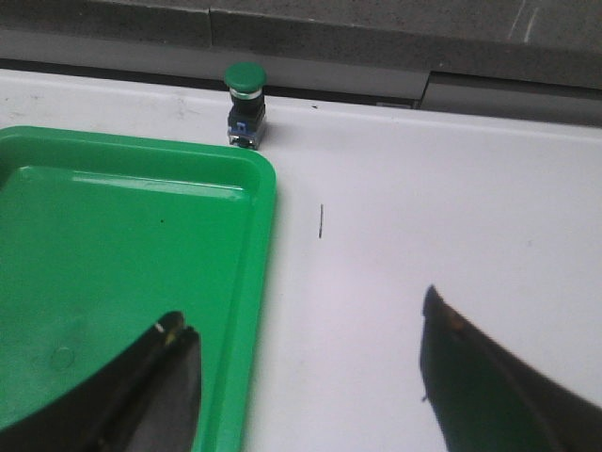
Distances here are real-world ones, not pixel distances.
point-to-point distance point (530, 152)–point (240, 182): 305mm
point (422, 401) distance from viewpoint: 324mm
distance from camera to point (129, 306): 350mm
